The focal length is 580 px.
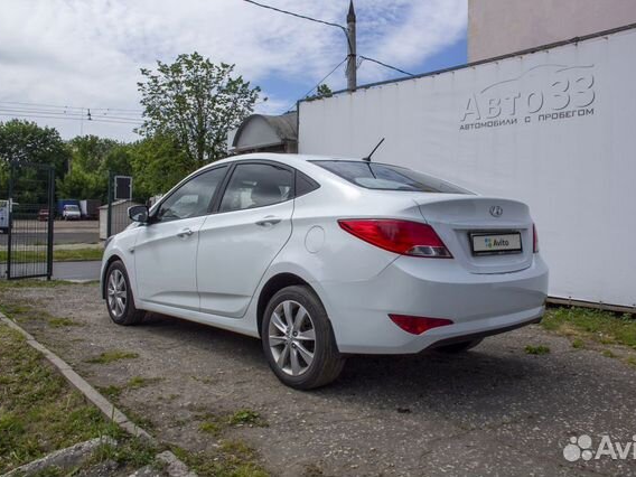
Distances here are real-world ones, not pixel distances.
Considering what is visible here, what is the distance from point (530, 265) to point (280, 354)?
70.6 inches

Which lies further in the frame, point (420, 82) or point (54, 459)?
point (420, 82)

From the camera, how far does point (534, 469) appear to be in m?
2.71

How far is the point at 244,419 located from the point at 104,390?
1.07m

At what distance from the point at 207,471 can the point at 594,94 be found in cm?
597

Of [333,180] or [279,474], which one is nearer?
[279,474]

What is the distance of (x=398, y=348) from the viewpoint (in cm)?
331

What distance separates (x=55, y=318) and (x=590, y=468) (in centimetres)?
543

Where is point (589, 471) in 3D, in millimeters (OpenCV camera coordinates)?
(1273, 1095, 2707)

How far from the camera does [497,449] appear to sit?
2.92 metres

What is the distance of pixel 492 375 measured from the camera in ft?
13.8

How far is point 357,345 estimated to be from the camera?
340 centimetres

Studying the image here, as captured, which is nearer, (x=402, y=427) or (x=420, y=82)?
(x=402, y=427)

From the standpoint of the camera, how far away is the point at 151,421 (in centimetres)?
329

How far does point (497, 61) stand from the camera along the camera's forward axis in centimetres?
738

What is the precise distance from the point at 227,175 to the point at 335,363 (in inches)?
77.3

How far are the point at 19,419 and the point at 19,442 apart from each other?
1.06 ft

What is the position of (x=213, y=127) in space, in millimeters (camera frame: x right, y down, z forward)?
(-3863, -4113, 21445)

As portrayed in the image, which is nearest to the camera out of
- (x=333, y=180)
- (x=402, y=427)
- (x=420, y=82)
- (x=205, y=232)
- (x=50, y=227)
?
(x=402, y=427)

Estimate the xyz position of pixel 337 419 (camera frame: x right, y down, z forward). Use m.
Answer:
(0.11, 1.04, 3.33)

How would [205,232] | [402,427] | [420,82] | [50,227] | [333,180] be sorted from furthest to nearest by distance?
[50,227]
[420,82]
[205,232]
[333,180]
[402,427]

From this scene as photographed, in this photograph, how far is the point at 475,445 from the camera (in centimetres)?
298

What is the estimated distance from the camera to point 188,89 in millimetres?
21375
